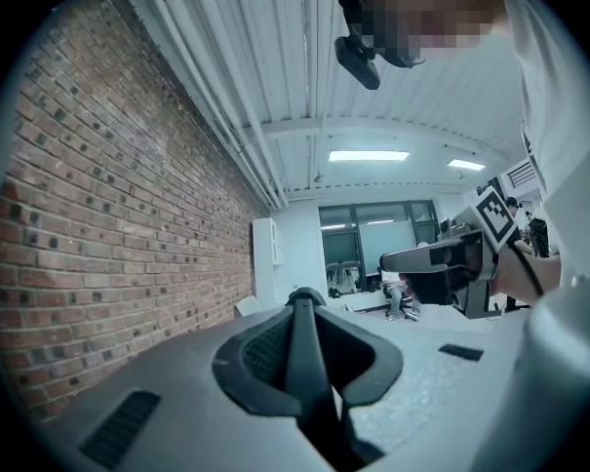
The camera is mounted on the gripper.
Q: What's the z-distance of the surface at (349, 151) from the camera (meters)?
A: 1.616
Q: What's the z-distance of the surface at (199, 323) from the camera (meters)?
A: 0.833
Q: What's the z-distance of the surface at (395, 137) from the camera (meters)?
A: 1.719
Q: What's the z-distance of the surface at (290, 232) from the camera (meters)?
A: 3.212
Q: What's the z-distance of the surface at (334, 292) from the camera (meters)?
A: 3.155
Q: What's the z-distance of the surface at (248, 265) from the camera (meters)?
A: 1.864
